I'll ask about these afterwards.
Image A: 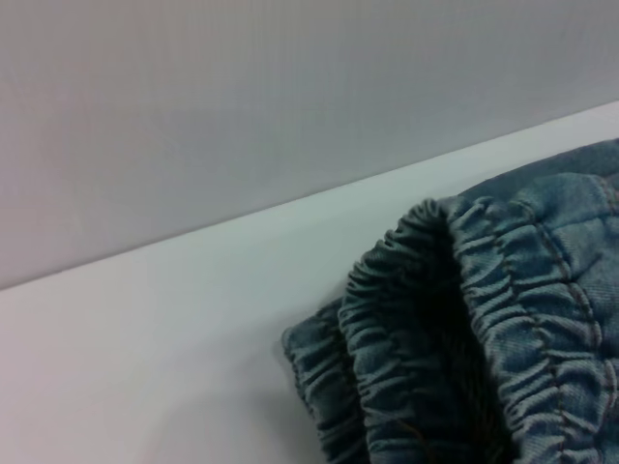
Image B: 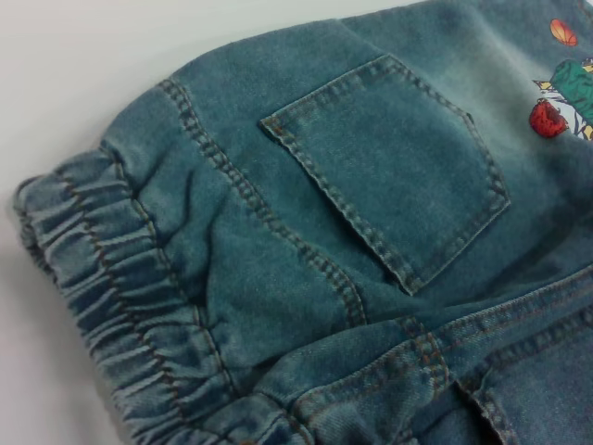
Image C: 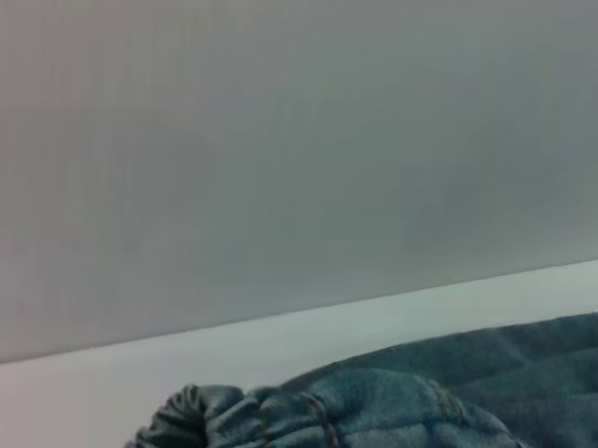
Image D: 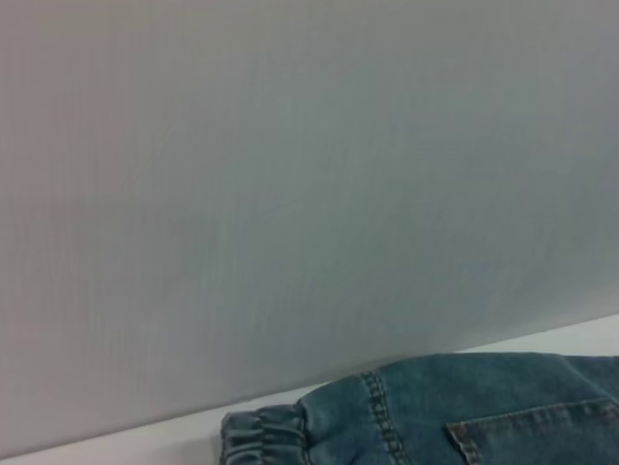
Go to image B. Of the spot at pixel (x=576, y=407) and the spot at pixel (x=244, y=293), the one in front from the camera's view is the spot at pixel (x=244, y=293).
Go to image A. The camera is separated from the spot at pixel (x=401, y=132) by 31 centimeters.
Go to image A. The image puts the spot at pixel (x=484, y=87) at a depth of 31 centimeters.
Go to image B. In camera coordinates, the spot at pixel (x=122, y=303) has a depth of 24 centimeters.
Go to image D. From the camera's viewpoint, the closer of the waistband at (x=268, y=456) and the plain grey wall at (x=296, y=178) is the plain grey wall.
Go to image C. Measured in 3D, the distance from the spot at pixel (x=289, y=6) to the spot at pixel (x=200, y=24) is 3 centimeters.
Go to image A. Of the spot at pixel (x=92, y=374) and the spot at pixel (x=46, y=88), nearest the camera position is the spot at pixel (x=46, y=88).
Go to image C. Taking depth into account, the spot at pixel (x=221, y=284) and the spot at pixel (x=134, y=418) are 7 centimeters apart.
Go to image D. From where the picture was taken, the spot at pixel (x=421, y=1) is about 25 centimeters away.
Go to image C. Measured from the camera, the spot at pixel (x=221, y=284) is 32 centimeters away.
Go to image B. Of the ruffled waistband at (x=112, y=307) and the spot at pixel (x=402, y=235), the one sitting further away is the spot at pixel (x=402, y=235).
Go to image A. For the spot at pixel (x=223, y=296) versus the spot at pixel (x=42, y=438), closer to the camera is the spot at pixel (x=42, y=438).
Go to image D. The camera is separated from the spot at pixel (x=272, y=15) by 23 centimeters.
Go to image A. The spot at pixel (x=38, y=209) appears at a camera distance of 26 centimeters.
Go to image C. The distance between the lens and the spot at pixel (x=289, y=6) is 23 centimeters.
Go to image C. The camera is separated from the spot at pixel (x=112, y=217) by 27 centimeters.
